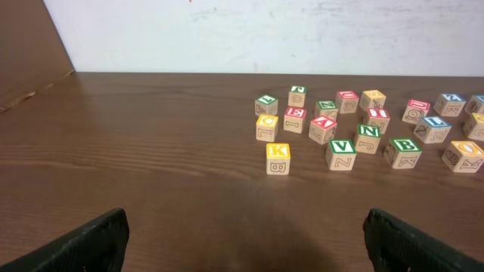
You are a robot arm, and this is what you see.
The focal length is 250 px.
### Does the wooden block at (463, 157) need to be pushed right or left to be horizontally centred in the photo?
left

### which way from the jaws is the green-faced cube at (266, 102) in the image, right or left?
right

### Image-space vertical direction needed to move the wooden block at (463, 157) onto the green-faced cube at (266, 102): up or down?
up

